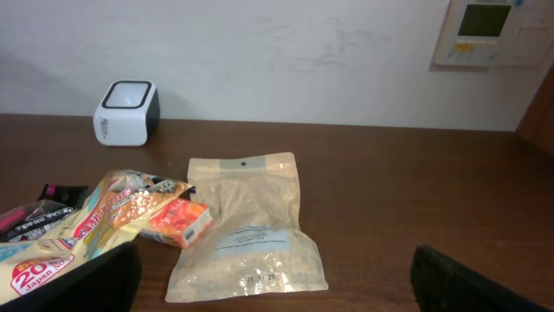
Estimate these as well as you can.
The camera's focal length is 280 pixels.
Q1. If the end effector travels 7 cm straight along where it's pointed, does it stop short of the packet at (183, 219)? Answer in JSON.
A1. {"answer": true}

Q2. What about the beige pouch at (253, 256), within 40 cm of the jaw tips? Answer in JSON.
A2. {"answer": true}

Q3. The packet at (183, 219) sits on which side of the fingers, left or right? Answer in JSON.
A3. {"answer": "left"}

